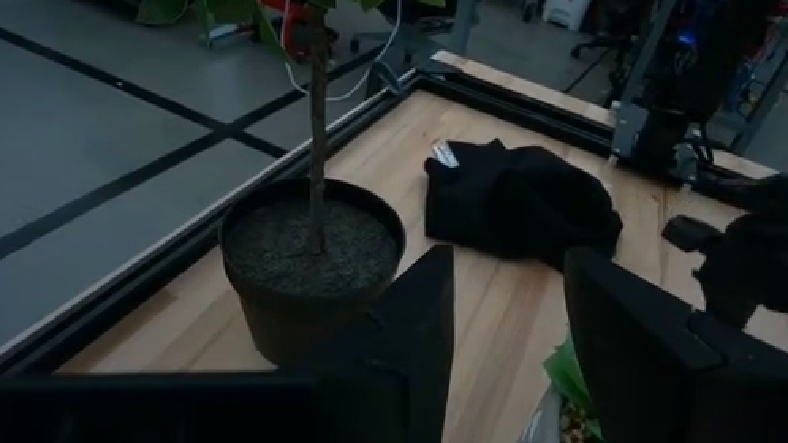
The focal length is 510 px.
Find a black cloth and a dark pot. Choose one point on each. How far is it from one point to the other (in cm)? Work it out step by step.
Black cloth: at (519, 206), depth ≈ 50.6 cm
Dark pot: at (295, 315), depth ≈ 30.7 cm
Difference across the image ≈ 16.6 cm
Depth difference = 50.6 − 30.7 = 19.9 cm
Total distance = √(difference across the image² + depth difference²) = √(16.6² + 19.9²) = 25.9 cm
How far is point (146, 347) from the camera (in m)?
0.348
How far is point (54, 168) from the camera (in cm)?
176.2
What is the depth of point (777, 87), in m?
2.265
